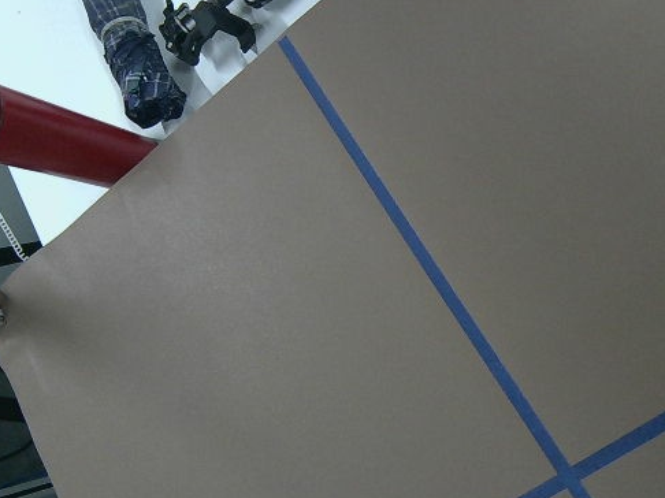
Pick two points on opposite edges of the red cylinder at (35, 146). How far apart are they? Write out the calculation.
Actual size ≈ 6.2 cm
Edges: (27, 170), (51, 104)
Size in pixels = √((51 − 27)² + (170 − 104)²) = 70 px
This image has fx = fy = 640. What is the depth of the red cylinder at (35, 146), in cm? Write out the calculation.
Distance = focal length × actual size / size in pixels = 640 × 6.2 / 70 = 56.7 cm
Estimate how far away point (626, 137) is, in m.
0.43
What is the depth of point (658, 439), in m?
0.40
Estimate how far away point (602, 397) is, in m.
0.42
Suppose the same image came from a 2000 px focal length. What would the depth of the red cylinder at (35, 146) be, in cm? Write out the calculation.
Distance = focal length × actual size / size in pixels = 2000 × 6.2 / 70 = 177.1 cm
